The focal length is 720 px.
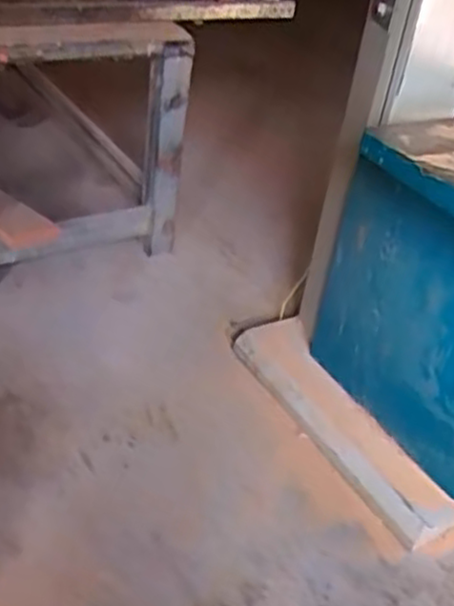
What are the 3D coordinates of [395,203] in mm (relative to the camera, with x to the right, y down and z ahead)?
(359, -209, 1540)

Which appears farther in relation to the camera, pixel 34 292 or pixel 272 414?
pixel 34 292

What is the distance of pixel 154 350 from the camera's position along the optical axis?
2.215 m

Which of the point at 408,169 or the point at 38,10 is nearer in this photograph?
the point at 408,169

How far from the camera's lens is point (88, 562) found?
1528mm

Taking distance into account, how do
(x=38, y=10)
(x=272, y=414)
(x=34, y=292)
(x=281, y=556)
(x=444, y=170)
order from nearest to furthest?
(x=444, y=170) < (x=281, y=556) < (x=272, y=414) < (x=38, y=10) < (x=34, y=292)

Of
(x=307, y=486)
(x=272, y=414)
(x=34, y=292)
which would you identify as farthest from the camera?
(x=34, y=292)

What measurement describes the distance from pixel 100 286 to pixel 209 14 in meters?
0.996

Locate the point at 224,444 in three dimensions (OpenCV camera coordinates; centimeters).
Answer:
(-0.6, 36.3, 182.3)

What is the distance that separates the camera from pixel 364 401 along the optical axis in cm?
191.6

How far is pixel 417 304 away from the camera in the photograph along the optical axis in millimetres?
1649

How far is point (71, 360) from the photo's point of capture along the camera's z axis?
2078 millimetres

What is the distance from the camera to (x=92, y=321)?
90.24 inches

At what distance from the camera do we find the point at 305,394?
1963 millimetres

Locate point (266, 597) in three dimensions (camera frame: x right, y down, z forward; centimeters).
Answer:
(8.4, 62.5, 148.5)

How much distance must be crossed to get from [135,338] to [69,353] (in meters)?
0.230

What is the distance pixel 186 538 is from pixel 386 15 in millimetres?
1385

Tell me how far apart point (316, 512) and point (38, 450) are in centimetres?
70.6

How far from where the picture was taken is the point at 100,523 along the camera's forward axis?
1.624 meters

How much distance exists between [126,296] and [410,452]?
3.657ft

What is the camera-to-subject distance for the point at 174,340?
229.1 centimetres

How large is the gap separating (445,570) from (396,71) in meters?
1.176

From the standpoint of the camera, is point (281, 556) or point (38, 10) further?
point (38, 10)
